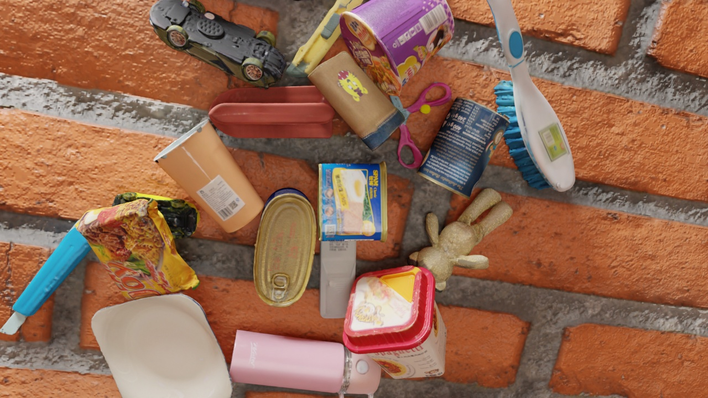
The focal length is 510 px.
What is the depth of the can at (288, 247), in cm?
64.9
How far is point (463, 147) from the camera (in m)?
0.60
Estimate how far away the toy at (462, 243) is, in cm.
68.2
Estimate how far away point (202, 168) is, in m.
0.57
